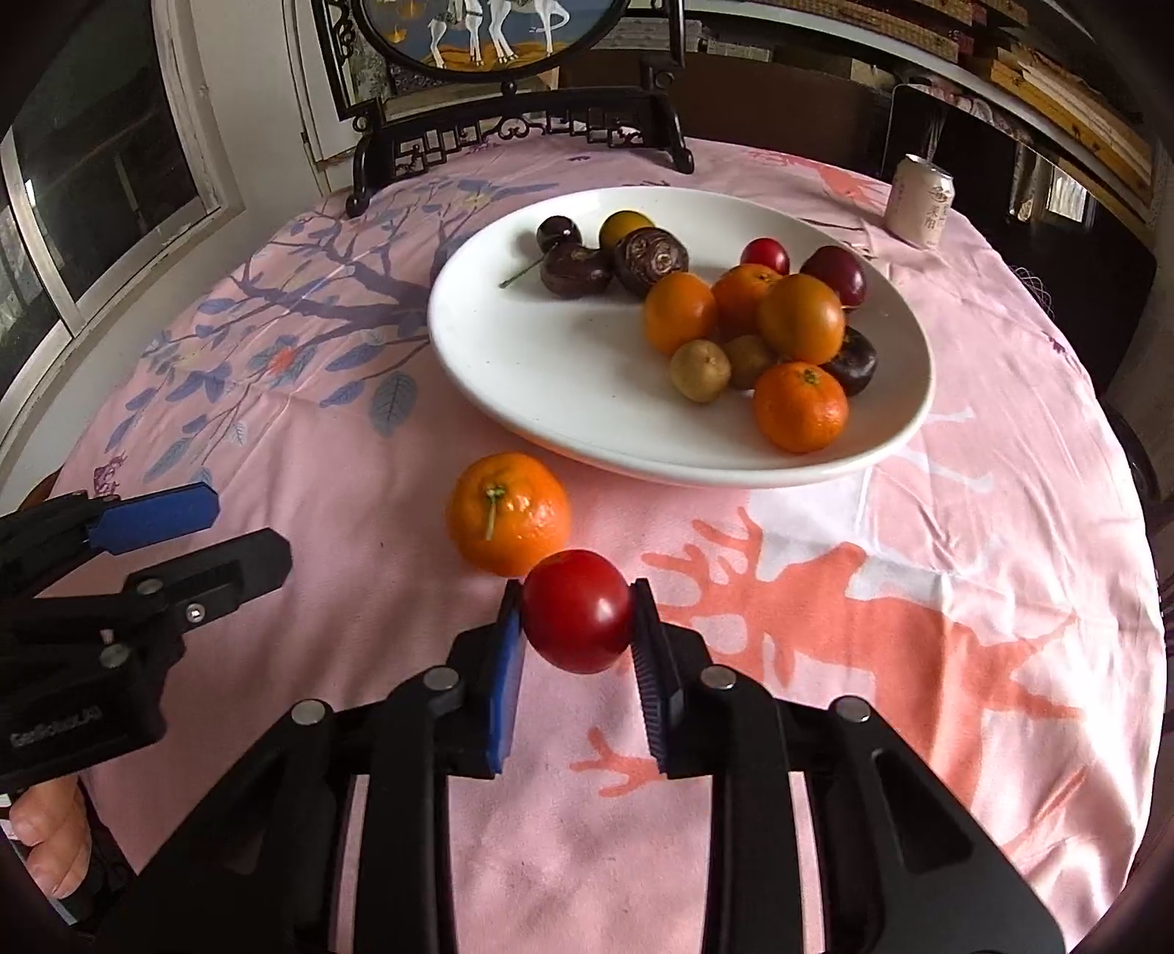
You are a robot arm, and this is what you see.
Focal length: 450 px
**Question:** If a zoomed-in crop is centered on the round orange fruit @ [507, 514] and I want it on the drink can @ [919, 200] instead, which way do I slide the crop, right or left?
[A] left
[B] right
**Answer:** B

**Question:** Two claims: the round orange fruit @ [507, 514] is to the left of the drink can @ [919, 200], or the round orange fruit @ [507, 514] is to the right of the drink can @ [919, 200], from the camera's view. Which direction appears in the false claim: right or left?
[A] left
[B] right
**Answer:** B

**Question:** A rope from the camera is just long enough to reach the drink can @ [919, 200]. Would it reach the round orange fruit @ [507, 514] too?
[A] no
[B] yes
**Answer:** B

